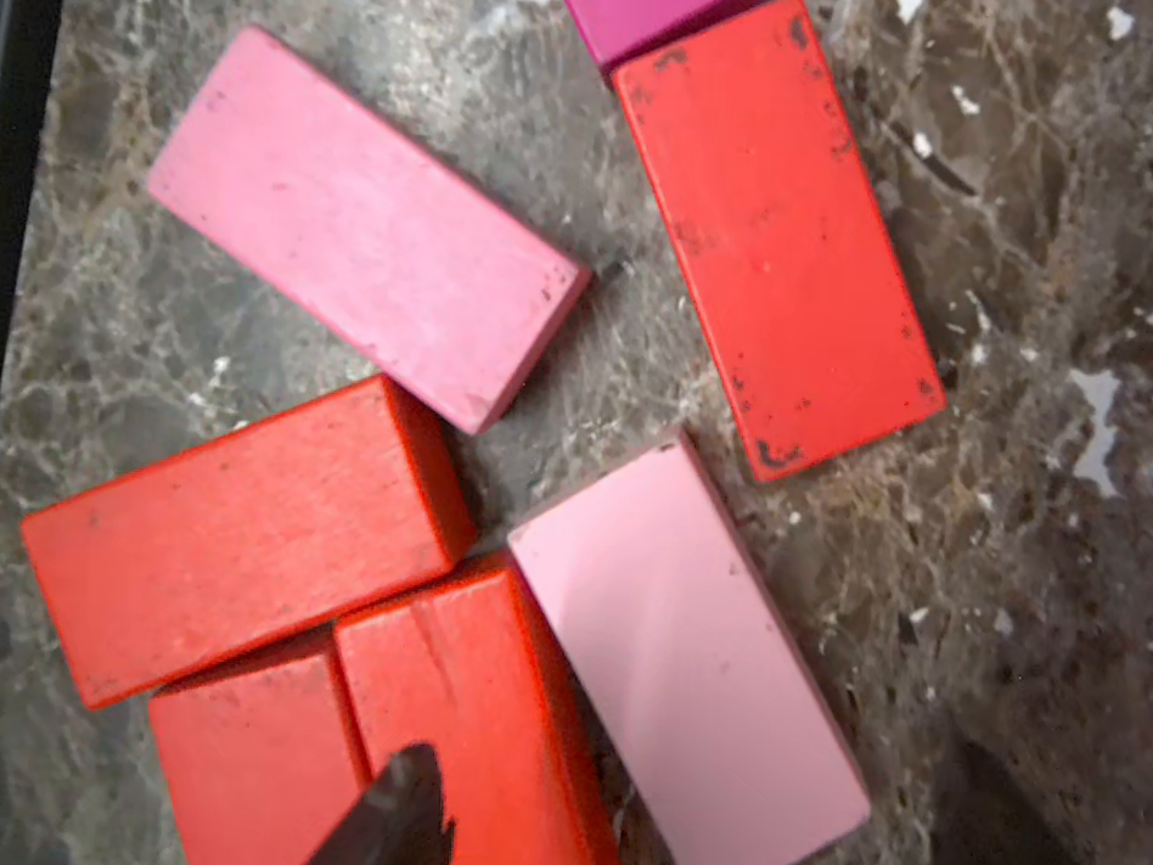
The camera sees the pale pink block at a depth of 12.2 cm.
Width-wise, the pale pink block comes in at 3.0 cm.
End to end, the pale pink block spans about 6.1 cm.
